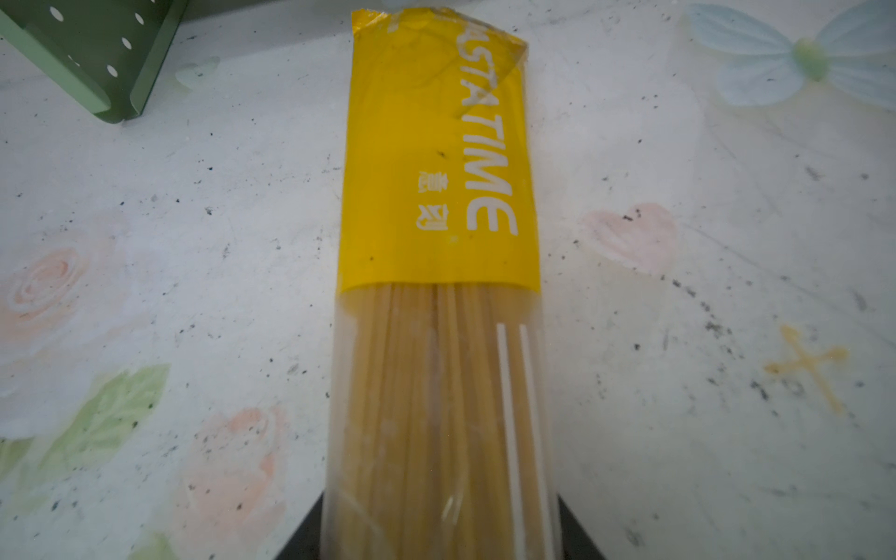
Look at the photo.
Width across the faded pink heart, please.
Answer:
~3.1 centimeters
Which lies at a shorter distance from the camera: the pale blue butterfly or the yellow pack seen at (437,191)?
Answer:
The yellow pack
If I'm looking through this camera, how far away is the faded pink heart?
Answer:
~12.9 centimeters
